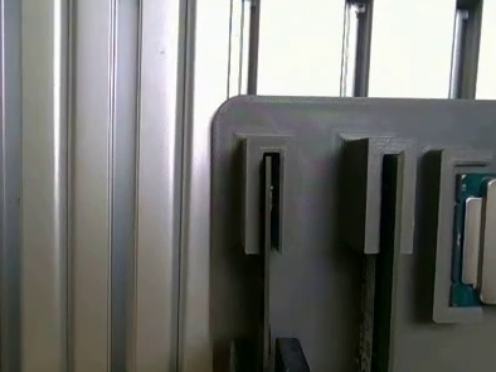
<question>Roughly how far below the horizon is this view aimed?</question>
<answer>around 84°</answer>
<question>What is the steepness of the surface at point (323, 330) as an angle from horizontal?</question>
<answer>around 1°</answer>
